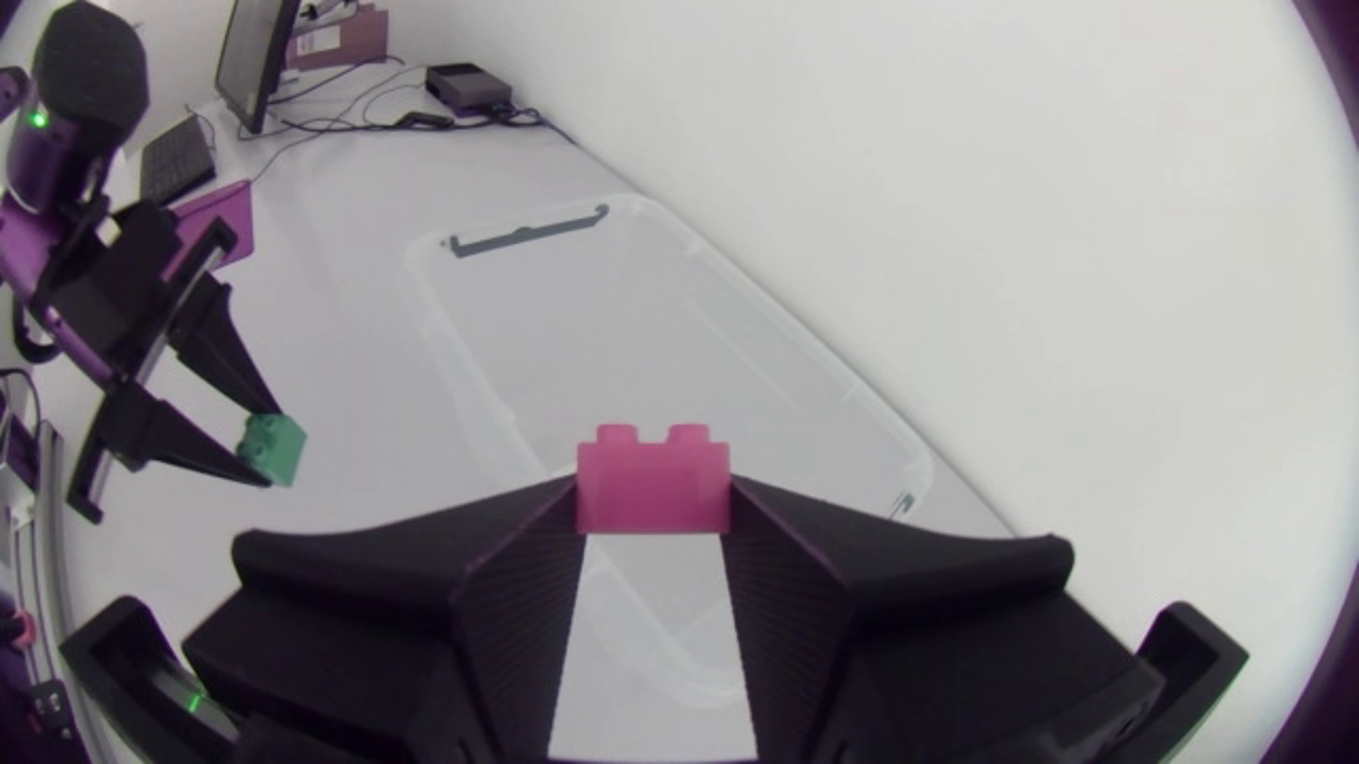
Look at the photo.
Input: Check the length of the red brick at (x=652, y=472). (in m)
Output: About 0.032 meters, I think.
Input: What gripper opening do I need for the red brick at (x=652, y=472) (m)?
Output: Maybe 0.020 meters.
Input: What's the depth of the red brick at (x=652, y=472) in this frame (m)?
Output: Somewhere near 0.099 meters.
